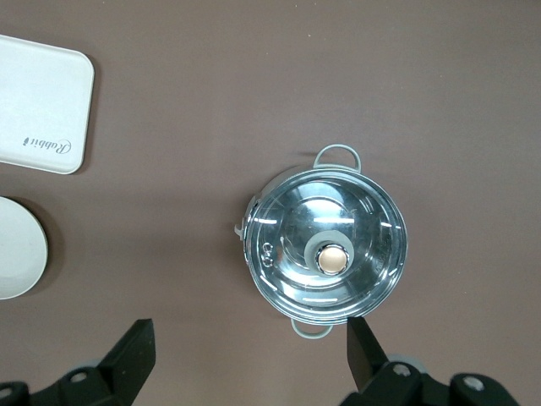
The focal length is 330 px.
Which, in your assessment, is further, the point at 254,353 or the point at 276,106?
the point at 254,353

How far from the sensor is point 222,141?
0.598m

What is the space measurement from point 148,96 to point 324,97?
317 mm

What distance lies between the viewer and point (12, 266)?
62.1 centimetres

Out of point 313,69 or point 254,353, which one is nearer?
point 313,69

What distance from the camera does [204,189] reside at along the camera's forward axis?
608mm

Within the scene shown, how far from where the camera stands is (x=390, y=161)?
0.601m

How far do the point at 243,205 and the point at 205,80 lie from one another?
23.5 cm

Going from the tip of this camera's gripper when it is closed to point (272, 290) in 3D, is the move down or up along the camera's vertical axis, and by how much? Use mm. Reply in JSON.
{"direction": "down", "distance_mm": 74}

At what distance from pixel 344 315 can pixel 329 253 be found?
0.133m

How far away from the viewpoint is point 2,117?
58.8cm

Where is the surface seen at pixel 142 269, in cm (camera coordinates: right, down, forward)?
(-25.1, 12.5, 62.8)

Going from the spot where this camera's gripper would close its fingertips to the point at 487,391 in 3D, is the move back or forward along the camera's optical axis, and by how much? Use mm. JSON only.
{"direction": "back", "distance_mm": 72}

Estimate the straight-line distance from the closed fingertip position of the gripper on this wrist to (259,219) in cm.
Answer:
33.6

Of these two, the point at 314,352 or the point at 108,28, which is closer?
the point at 108,28

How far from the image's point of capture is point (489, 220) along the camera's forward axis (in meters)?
0.614

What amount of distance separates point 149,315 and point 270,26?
0.585m

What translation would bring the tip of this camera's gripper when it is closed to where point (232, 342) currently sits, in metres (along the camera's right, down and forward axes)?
(-0.068, 0.215, 0.483)

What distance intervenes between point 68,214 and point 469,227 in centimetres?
76.2

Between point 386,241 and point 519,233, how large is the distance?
305 mm

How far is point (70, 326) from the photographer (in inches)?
25.31

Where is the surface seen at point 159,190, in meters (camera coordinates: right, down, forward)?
(-0.211, -0.025, 0.609)

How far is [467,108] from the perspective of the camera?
0.588 m

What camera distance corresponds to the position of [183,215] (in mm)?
615

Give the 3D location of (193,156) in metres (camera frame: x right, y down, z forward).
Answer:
(-0.144, -0.089, 0.601)
